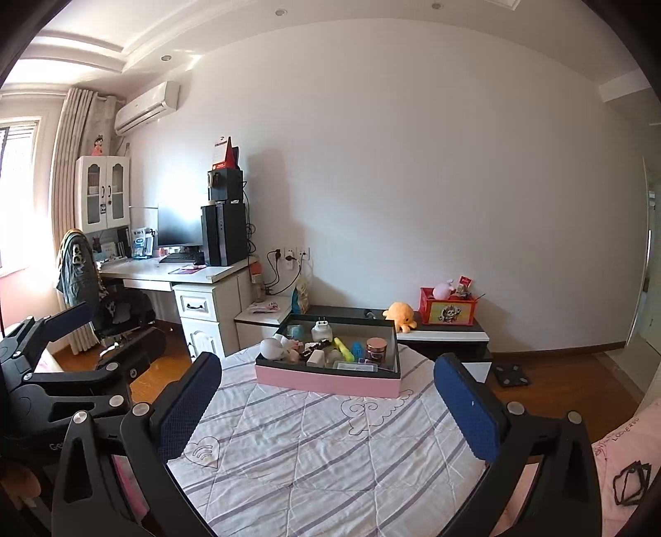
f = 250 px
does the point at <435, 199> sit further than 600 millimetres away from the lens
yes
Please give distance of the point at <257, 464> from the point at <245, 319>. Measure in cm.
My estimate is 121.8 centimetres.
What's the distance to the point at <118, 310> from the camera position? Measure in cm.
It's about 143.6 centimetres away.
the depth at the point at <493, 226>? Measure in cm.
The point at <493, 226> sits about 138.7 centimetres away.
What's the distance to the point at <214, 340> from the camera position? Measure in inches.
Depth: 53.0 inches.
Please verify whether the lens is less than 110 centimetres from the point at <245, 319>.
no
